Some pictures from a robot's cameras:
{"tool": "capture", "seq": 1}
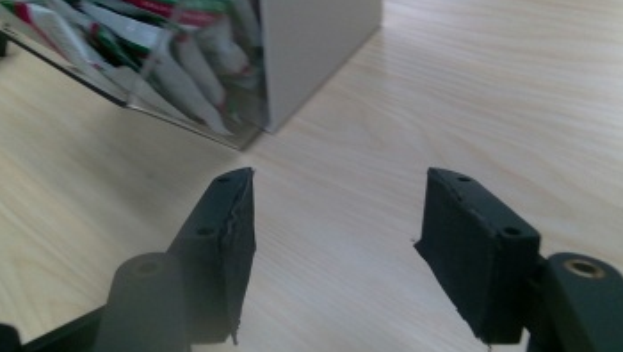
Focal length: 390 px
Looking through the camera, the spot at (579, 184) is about 7.5 inches away.
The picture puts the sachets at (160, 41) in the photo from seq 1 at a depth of 6.2 inches.
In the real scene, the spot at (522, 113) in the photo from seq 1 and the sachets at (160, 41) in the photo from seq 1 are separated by 7.6 inches, point to point.
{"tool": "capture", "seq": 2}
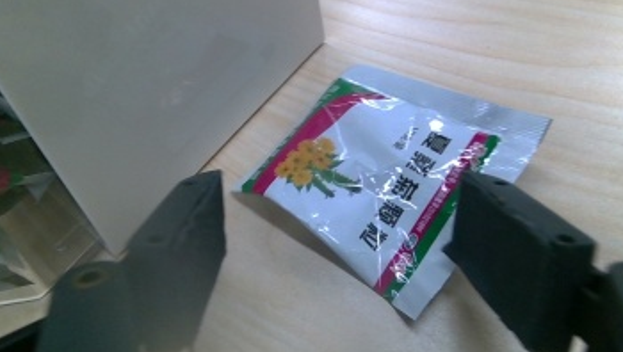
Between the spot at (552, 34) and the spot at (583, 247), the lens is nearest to the spot at (583, 247).
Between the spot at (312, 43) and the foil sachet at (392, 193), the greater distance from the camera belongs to the spot at (312, 43).
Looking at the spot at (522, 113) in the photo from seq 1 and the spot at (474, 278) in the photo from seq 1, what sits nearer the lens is the spot at (474, 278) in the photo from seq 1.
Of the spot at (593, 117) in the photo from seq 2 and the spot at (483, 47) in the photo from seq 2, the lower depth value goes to the spot at (593, 117) in the photo from seq 2.
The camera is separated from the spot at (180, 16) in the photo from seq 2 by 4.5 inches.
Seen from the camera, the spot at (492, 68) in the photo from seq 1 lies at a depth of 9.6 inches.
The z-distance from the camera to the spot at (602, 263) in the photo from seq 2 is 4.3 inches.
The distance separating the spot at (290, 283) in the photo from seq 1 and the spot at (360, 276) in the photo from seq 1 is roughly 1.3 inches.
